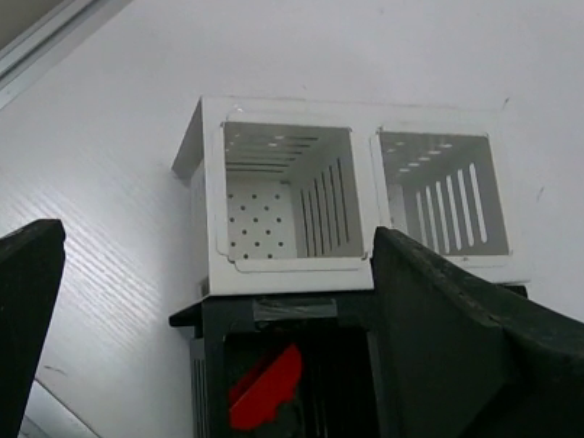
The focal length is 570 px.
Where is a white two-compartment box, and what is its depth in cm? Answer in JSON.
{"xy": [293, 182], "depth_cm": 40.9}
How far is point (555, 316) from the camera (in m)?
0.087
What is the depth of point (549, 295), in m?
0.473
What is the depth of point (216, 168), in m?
0.296
